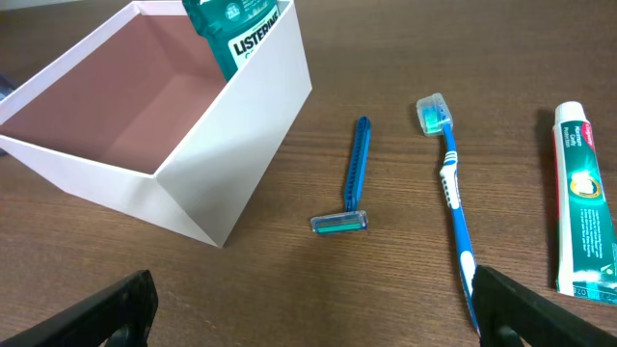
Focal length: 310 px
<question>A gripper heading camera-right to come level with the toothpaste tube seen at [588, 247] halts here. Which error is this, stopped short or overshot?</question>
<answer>Stopped short.</answer>
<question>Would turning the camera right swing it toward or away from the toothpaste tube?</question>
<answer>Toward.</answer>
